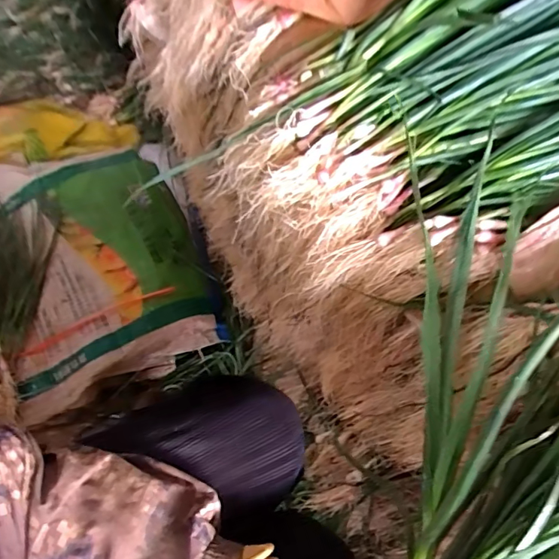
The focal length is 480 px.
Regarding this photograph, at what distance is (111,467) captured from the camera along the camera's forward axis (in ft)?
1.117

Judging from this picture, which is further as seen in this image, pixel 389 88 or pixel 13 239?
pixel 13 239

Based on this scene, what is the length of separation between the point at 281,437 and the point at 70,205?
87.3 cm

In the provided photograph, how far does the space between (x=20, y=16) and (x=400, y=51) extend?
1.398 metres

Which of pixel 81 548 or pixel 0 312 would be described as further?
pixel 0 312

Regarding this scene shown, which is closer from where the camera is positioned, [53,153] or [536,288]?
[536,288]

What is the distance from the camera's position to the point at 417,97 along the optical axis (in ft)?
1.822

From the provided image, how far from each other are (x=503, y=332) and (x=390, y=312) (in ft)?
0.433

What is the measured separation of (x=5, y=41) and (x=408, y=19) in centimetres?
130.0

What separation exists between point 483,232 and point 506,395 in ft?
0.607

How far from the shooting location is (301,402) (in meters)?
0.836

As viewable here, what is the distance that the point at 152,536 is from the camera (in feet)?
1.033

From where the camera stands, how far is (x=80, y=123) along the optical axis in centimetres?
127.7

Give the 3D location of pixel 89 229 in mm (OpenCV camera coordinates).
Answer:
(-404, -102, 1004)

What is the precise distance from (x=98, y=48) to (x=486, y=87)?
126.4 cm

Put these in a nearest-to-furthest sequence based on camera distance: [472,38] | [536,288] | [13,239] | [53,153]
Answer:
[536,288]
[472,38]
[13,239]
[53,153]

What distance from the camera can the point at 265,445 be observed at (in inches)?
14.59

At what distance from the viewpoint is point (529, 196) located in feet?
1.669

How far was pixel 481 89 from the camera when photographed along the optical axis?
0.540m

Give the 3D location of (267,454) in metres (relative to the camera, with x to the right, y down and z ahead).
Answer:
(-0.010, 0.141, 0.371)

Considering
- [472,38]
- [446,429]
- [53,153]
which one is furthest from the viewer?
[53,153]

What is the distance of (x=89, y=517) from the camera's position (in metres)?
0.308

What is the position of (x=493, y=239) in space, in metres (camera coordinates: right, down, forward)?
(0.206, -0.035, 0.500)
